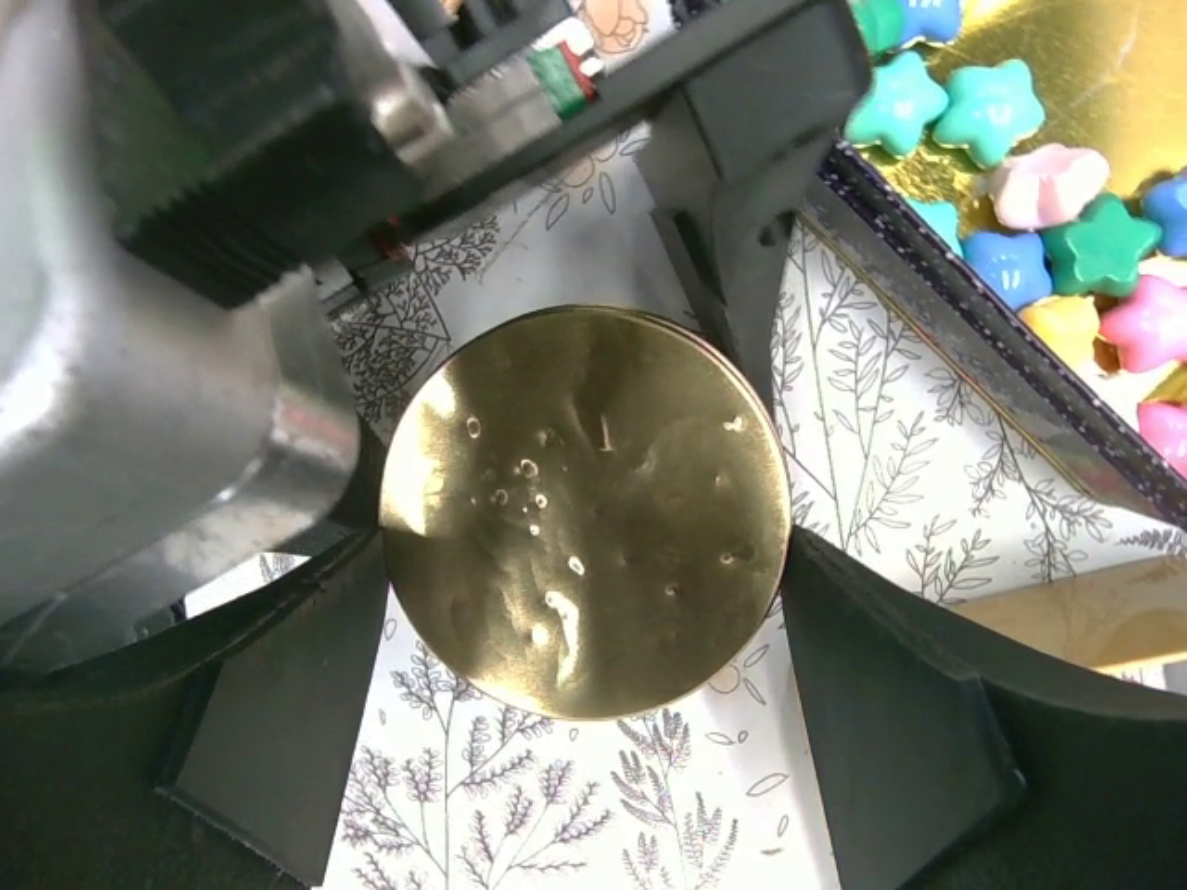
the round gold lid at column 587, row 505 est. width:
0.08 m
